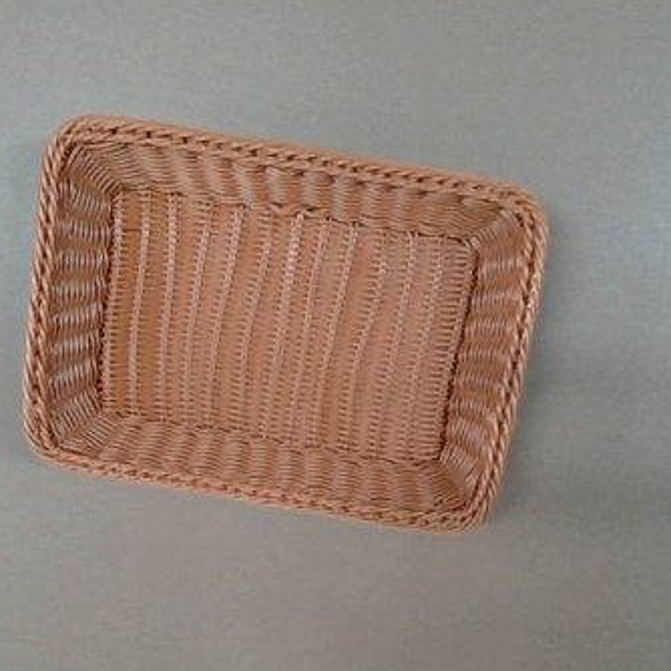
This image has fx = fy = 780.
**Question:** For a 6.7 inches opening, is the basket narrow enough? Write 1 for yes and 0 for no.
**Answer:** 0

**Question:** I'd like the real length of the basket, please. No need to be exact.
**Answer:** The longest visible dimension of the basket is 14 inches.

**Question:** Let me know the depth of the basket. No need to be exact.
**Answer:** From the viewpoint of this photo, the basket is 23 inches away.

